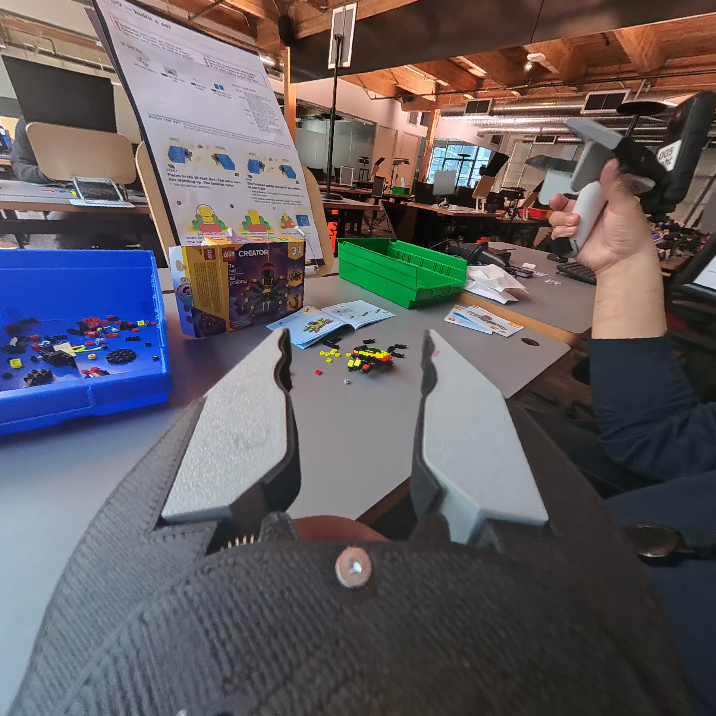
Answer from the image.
Prompt: From where this photo was taken, how far away is the table near 348,426? No need to be exact.
Response: 0.34 metres, roughly.

Prompt: Tell me how far into the scene the open booklet near 329,319 sits, measured from the camera. No need to be exact.
Response: 0.54 metres from the camera.

Prompt: How far is the blue bin near 77,391 from me, looking through this camera? No need to be exact.
Response: It's 0.27 metres away.

Prompt: Tell me how far into the scene point 571,13 sits, measured from the camera. No need to be exact.
Response: Roughly 2.87 metres.

